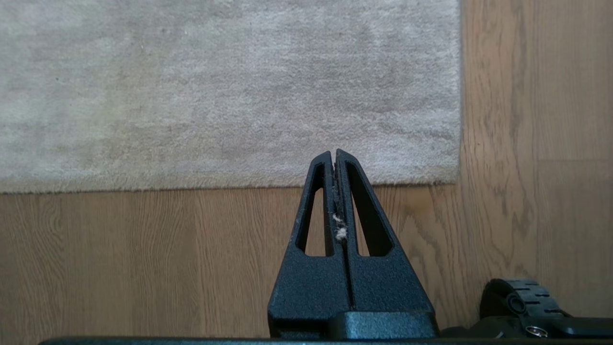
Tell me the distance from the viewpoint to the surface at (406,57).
22.1 inches.
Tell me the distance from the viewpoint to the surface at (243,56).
22.4 inches.
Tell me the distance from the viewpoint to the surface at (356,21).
22.1 inches.
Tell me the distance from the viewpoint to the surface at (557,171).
22.3 inches.
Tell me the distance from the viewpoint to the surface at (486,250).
22.6 inches.
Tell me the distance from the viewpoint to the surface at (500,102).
22.4 inches.
